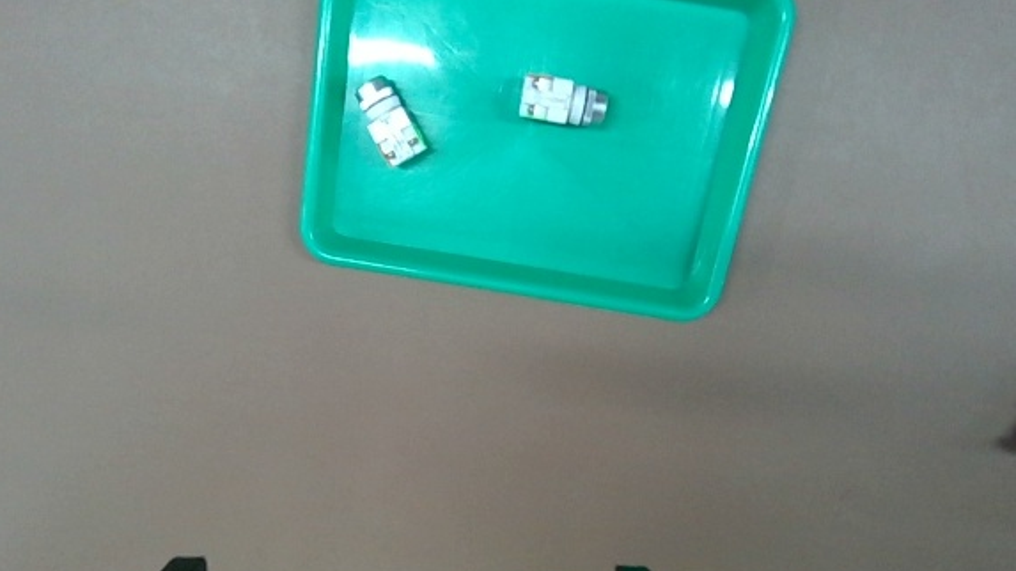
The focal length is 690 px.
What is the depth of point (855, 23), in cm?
50.5
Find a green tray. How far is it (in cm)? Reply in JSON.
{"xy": [612, 215], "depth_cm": 55.3}
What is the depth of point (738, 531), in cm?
63.3
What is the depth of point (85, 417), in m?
0.629
